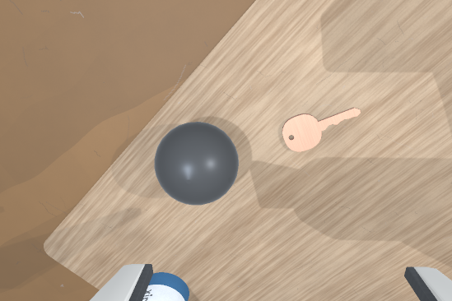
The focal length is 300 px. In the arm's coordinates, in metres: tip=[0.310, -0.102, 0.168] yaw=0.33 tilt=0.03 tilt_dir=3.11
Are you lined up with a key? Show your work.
Key: at (310, 128)
Spot straight below the gripper: (265, 139)
Gap right in the picture ≈ 0.032 m
Gap up in the picture ≈ 0.009 m
Picture right, in the arm's axes = (cos(yaw), sin(yaw)) = (cos(0.33), sin(0.33)) = (0.946, 0.324)
Picture up, in the arm's axes = (-sin(yaw), cos(yaw)) = (-0.324, 0.946)
Move = gap right × picture right + gap up × picture up = 0.032 × (0.946, 0.324) + 0.009 × (-0.324, 0.946) = (0.027, 0.019) m
Target = tip + move = (0.310, -0.102) + (0.027, 0.019) = (0.337, -0.083) m
Distance to move = √(0.027² + 0.019²) = 0.033 m
Lined up (within 0.02 m)? 0.033 ≥ 0.02, so no
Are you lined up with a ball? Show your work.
Ball: at (196, 163)
Spot straight below the gripper: (265, 139)
Gap right in the picture ≈ -0.043 m
Gap up in the picture ≈ 0.002 m
Picture right, in the arm's axes = (cos(yaw), sin(yaw)) = (cos(0.33), sin(0.33)) = (0.946, 0.324)
Picture up, in the arm's axes = (-sin(yaw), cos(yaw)) = (-0.324, 0.946)
Move = gap right × picture right + gap up × picture up = -0.043 × (0.946, 0.324) + 0.002 × (-0.324, 0.946) = (-0.041, -0.012) m
Target = tip + move = (0.310, -0.102) + (-0.041, -0.012) = (0.269, -0.114) m
Distance to move = √((-0.041)² + (-0.012)²) = 0.043 m
Lined up (within 0.02 m)? 0.043 ≥ 0.02, so no
